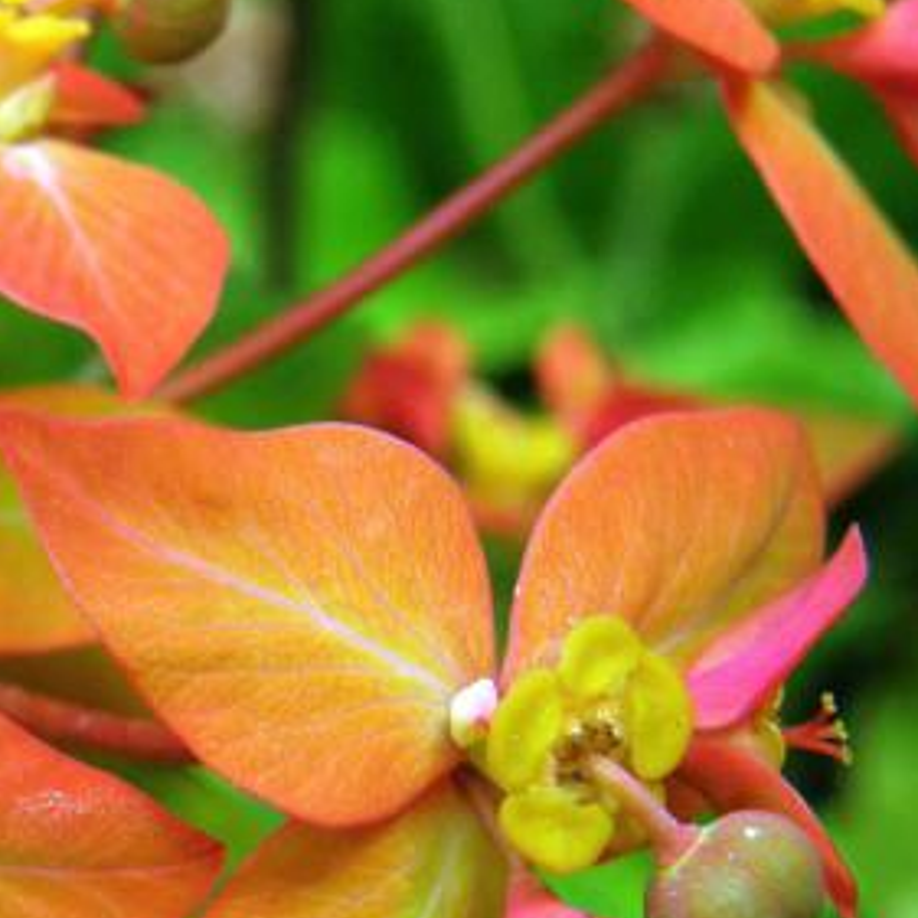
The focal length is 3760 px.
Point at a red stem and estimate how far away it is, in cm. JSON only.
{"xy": [426, 230], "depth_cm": 11.0}
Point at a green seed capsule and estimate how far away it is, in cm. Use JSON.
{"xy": [736, 900], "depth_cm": 8.9}
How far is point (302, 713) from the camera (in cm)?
9.4
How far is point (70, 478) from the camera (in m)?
0.09
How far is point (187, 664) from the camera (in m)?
0.09
